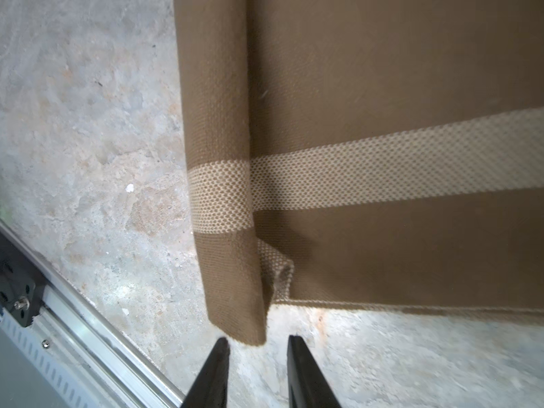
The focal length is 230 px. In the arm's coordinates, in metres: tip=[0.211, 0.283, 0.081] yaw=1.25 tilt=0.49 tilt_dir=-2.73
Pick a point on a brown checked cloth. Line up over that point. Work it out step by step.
Brown checked cloth: at (389, 128)
Going straight down, the gripper lands at: (289, 291)
Gap right in the picture ≈ 0.050 m
Gap up in the picture ≈ 0.088 m
Picture right, in the arm's axes = (cos(yaw), sin(yaw)) = (cos(1.25), sin(1.25)) = (0.315, 0.949)
Picture up, in the arm's axes = (-sin(yaw), cos(yaw)) = (-0.949, 0.315)
Move = gap right × picture right + gap up × picture up = 0.050 × (0.315, 0.949) + 0.088 × (-0.949, 0.315) = (-0.068, 0.075) m
Goal = tip + move = (0.211, 0.283) + (-0.068, 0.075) = (0.143, 0.358) m
Length of the move = √((-0.068)² + 0.075²) = 0.101 m
Lined up already (within 0.02 m)? 0.101 ≥ 0.02, so no
